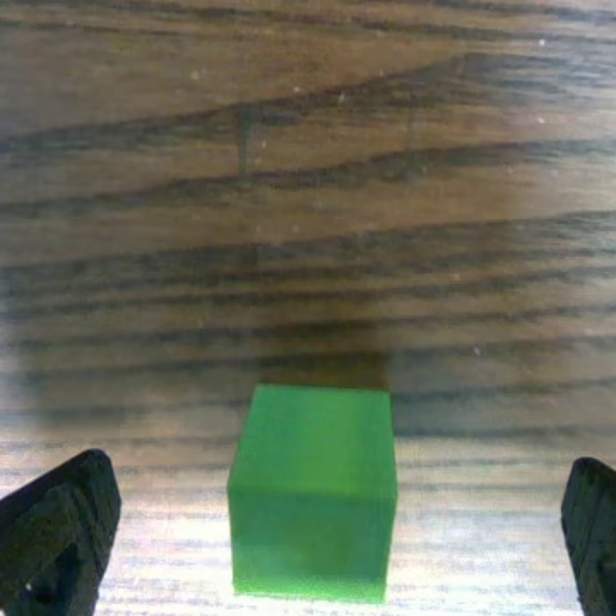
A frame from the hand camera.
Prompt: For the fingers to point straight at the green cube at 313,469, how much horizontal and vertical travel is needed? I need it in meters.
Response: Just 0.004 metres left and 0.011 metres up.

